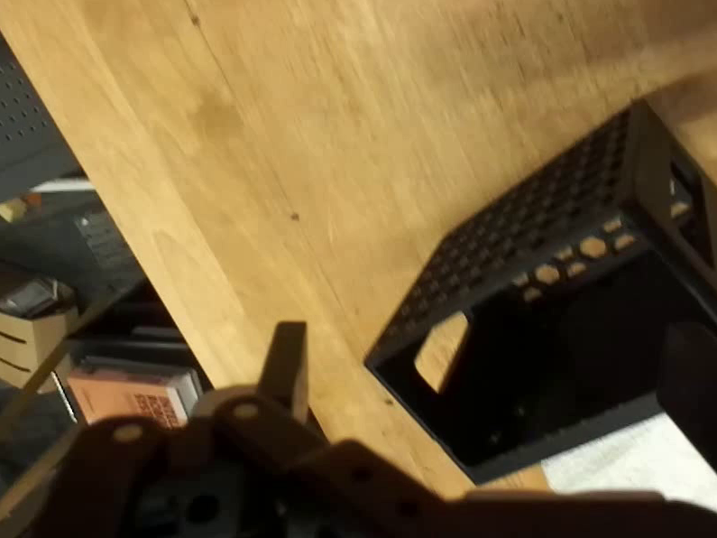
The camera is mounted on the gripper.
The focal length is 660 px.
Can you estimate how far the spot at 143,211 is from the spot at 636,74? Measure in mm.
My estimate is 343 mm.
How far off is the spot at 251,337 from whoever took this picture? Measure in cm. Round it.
Its depth is about 51 cm.
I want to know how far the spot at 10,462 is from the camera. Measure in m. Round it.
It's roughly 2.77 m from the lens.
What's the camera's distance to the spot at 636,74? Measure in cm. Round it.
32 cm or so.
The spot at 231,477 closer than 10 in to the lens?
Yes
